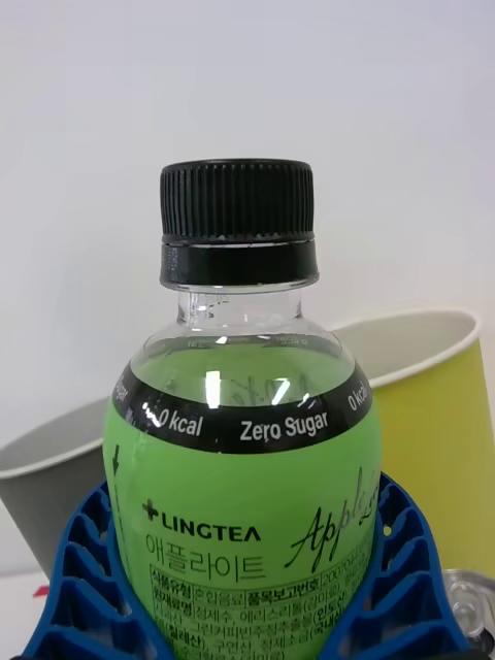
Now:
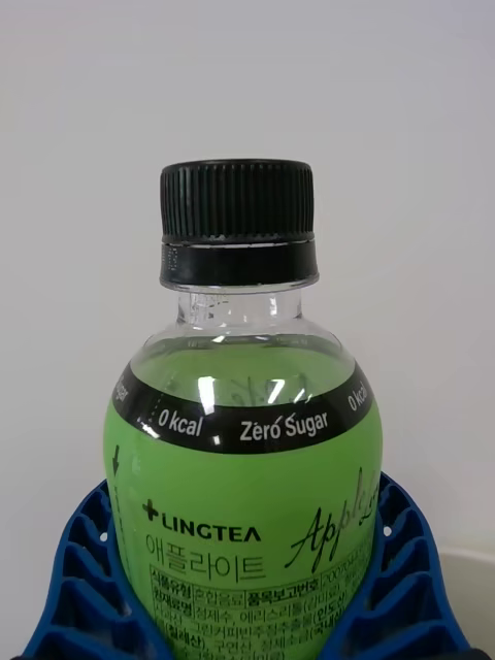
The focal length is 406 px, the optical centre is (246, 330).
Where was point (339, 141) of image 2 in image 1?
[330, 7]
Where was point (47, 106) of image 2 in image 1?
out of view
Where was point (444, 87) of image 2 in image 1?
out of view
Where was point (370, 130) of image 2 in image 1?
out of view
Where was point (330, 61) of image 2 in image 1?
out of view
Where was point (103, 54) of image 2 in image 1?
out of view
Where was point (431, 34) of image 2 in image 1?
out of view
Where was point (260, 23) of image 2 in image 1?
out of view
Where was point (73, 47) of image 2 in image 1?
out of view
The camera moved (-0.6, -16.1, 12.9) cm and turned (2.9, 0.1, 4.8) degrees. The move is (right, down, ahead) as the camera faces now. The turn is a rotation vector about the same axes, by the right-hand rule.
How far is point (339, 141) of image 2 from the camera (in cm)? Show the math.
Match in image 1: (330, 7)
Lens distortion: too large to triangulate
Depth ~ 24.3 cm
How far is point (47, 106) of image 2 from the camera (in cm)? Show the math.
Match in image 1: out of view, so can't triangulate
Depth ~ 26.7 cm
